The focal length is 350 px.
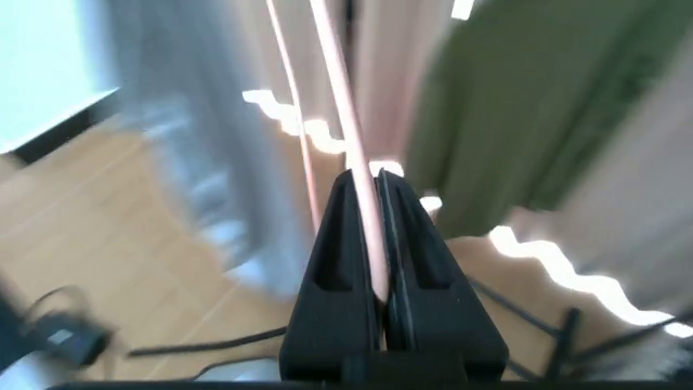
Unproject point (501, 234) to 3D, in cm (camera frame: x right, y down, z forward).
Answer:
(52.3, 12.8, 117.6)

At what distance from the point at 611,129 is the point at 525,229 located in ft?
2.212

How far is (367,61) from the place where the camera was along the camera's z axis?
2.922ft

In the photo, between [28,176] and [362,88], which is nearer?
[362,88]

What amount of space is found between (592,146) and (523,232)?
2.191 feet

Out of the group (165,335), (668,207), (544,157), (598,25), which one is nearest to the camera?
(598,25)

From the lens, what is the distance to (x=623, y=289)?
1034mm

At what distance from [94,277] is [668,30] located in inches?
61.98

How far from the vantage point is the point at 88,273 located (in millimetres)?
1237

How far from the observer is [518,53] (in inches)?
17.11

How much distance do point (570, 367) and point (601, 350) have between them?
0.340ft

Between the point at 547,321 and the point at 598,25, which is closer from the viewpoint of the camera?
the point at 598,25

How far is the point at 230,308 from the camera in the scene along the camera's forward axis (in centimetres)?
115.4

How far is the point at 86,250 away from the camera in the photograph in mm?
1285

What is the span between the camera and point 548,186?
24.36 inches

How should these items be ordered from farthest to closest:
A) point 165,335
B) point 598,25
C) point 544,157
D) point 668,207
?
point 165,335 → point 668,207 → point 544,157 → point 598,25

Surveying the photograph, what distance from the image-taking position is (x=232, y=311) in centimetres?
114.7

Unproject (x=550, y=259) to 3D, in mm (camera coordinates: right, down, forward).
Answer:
(658, 203, 1124)

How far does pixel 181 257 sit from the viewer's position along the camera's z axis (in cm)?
125.6

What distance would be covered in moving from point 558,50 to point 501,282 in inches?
34.05

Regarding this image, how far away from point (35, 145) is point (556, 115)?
197.1 centimetres

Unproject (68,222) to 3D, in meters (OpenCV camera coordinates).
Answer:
(-1.077, 0.102, 1.350)

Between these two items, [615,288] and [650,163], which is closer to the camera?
[650,163]
